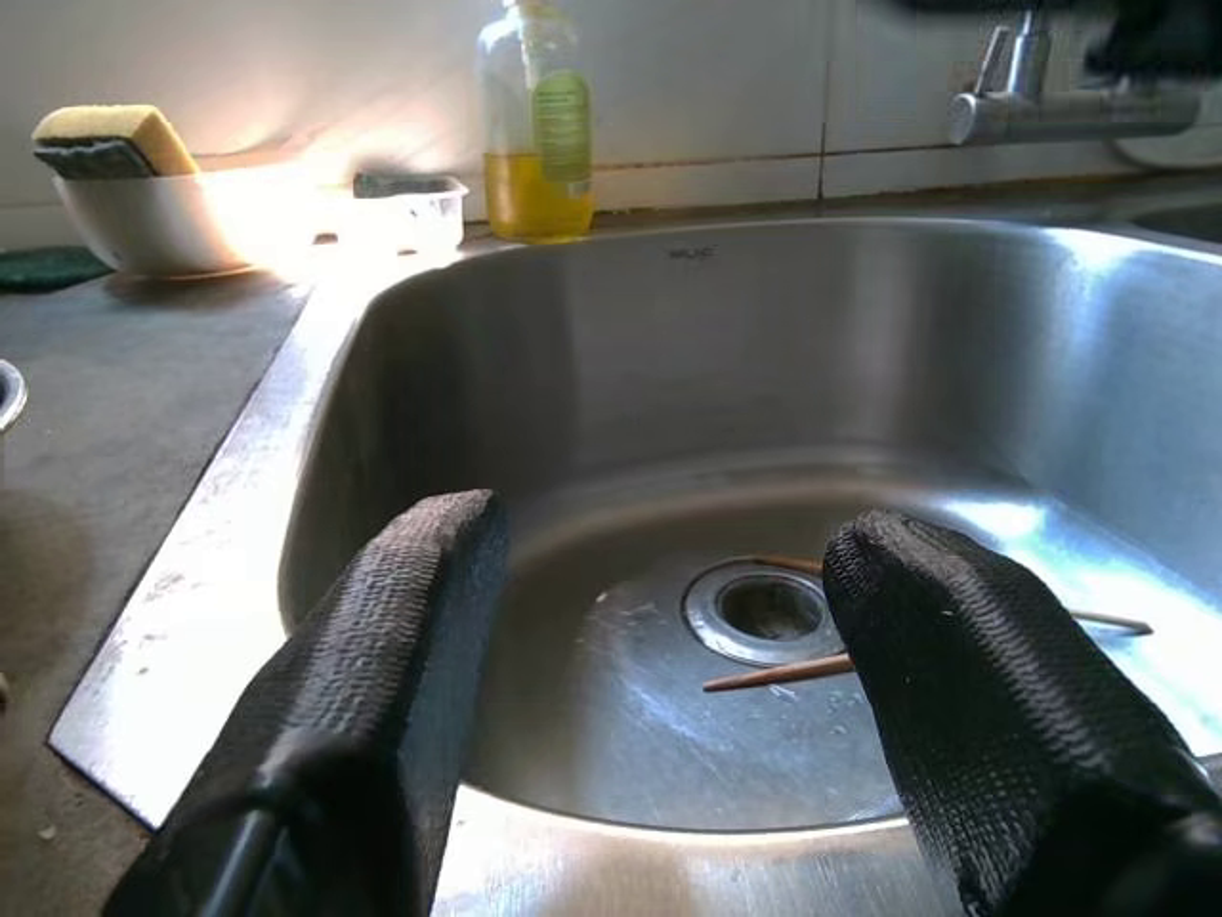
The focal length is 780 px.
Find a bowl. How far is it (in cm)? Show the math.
Location: (226, 220)
Edge pixels: (182, 177), (187, 276)
Span in the image = sqrt((187 - 182)^2 + (276 - 177)^2) = 99 px
Actual span: about 5.4 cm
Depth = focal length * actual span / span in the image = 780 * 5.4 / 99 = 42.5 cm
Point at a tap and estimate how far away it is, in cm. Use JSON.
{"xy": [1007, 106], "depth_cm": 47.3}
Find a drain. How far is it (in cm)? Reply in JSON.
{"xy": [757, 612], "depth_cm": 48.9}
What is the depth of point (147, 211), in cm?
40.1
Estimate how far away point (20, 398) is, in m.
0.18
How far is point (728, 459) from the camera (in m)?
0.59
